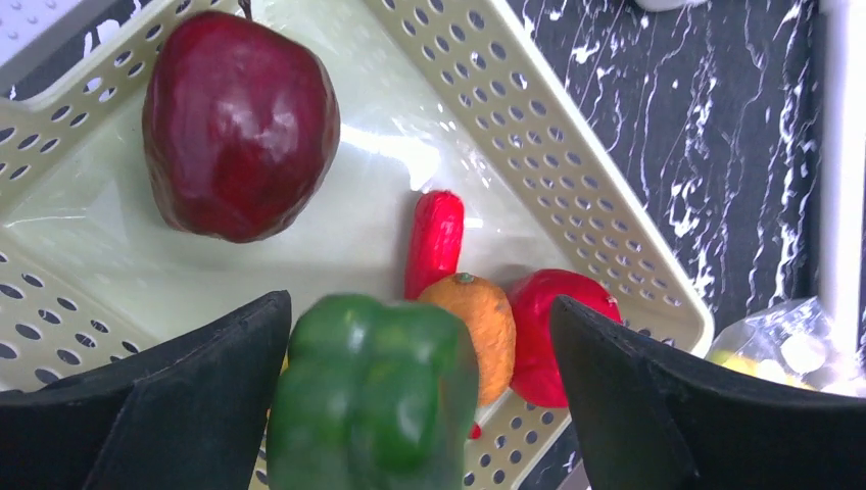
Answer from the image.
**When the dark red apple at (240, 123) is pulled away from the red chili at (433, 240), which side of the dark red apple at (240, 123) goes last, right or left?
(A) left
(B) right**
B

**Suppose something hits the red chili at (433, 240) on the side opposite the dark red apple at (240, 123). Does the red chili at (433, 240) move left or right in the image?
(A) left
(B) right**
A

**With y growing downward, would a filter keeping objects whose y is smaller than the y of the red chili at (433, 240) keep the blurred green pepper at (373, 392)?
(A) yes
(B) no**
B

